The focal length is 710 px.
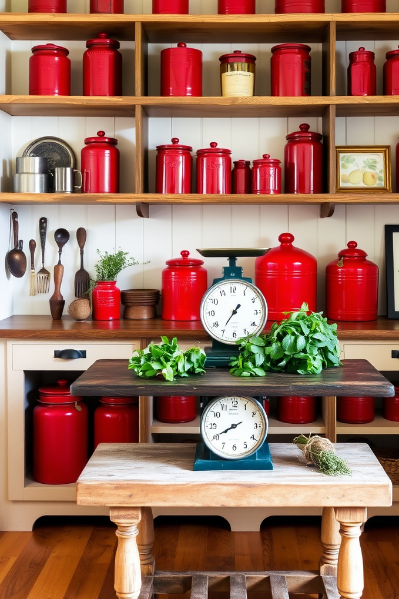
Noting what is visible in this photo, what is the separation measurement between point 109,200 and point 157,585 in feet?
5.25

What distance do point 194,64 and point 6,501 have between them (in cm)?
208

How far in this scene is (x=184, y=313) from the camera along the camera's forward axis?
3.20 meters

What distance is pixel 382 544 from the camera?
2907 millimetres

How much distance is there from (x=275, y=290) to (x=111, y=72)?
123cm

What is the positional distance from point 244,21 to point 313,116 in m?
0.58

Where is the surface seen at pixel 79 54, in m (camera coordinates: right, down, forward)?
(-0.59, -1.19, 3.45)

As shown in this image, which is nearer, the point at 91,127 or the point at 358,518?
the point at 358,518

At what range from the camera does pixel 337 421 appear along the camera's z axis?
3109 millimetres

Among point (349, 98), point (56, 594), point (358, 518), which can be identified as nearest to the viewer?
point (358, 518)

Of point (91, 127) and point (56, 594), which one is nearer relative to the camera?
point (56, 594)

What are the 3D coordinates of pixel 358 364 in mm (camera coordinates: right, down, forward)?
(506, 207, 2250)

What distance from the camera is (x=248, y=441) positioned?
6.87 feet

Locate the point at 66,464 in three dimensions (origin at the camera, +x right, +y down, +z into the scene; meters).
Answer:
(-0.57, 0.71, 3.09)

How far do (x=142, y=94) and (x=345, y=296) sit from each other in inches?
50.3

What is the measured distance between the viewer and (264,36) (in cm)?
327

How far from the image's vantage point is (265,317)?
6.99 ft

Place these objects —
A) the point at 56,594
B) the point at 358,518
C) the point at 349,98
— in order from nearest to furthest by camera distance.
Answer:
the point at 358,518 < the point at 56,594 < the point at 349,98

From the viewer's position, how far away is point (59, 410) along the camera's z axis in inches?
122

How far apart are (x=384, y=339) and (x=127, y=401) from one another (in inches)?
44.4

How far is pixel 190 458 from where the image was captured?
2209 millimetres

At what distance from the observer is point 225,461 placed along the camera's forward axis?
2.10 meters
